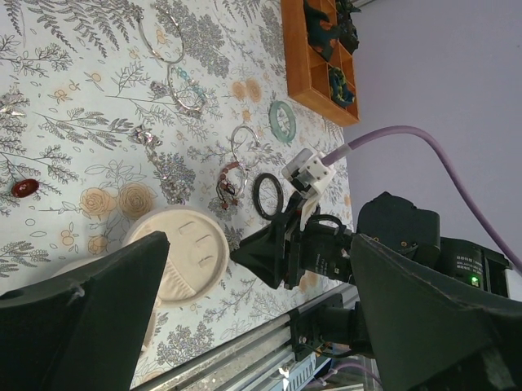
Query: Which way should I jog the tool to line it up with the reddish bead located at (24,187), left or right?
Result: Left.
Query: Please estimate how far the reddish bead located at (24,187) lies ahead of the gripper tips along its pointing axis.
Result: 8.3cm.
